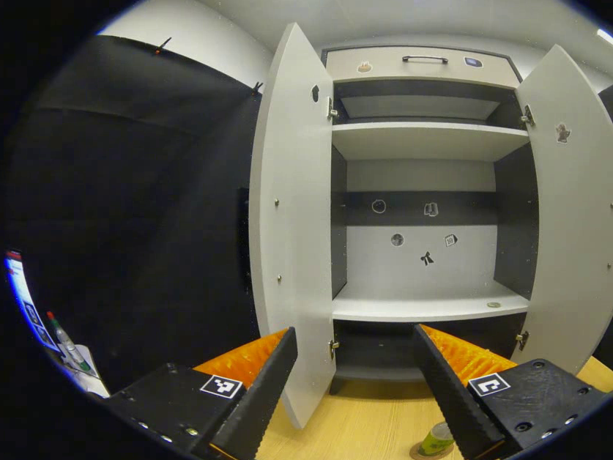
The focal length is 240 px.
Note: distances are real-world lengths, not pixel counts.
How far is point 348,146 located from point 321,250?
1.084ft

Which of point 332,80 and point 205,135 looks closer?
point 332,80

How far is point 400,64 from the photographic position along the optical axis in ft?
1.30

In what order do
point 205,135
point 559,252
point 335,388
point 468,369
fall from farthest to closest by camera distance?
1. point 205,135
2. point 335,388
3. point 559,252
4. point 468,369

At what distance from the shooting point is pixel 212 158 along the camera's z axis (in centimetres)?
95.9

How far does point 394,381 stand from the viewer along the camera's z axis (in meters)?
0.45

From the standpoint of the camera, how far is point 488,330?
0.52m

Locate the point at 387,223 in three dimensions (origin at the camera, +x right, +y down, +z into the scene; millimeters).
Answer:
(243, -22, 692)

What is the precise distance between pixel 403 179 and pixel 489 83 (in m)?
0.43

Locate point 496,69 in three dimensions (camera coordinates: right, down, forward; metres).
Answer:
(0.430, -0.468, 0.302)

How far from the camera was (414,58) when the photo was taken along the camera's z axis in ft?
1.25

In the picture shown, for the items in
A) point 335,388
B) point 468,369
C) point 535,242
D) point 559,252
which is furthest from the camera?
point 335,388

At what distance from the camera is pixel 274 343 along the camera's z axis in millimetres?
137

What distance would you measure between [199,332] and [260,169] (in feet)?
3.20

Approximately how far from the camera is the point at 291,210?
0.30m

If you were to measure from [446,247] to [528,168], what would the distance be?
378 mm

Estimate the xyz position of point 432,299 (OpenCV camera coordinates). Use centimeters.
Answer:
(30.5, 20.1, 50.8)

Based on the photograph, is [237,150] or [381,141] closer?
[381,141]

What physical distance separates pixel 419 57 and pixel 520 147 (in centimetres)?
36.4

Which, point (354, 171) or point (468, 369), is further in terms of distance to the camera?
point (354, 171)

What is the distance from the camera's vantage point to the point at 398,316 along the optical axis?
0.43m

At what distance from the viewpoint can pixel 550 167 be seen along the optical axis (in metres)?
0.25

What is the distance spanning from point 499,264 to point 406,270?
306mm
